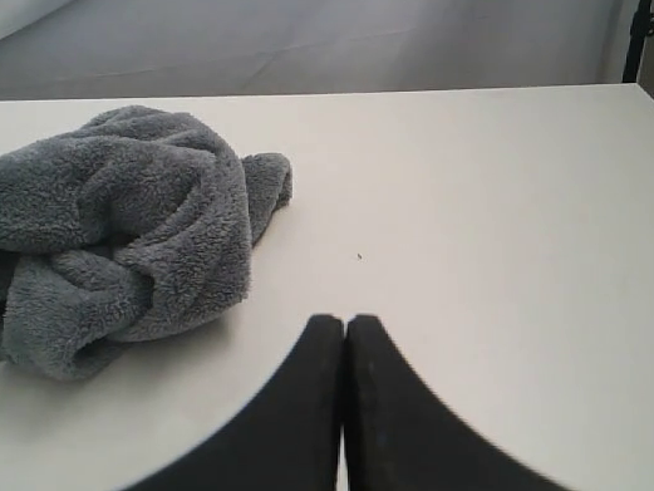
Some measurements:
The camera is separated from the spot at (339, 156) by 558 millimeters.
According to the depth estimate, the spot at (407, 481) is 63 millimeters from the camera.
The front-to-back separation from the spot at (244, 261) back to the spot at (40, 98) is 821 millimeters.
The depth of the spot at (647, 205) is 480 millimeters.
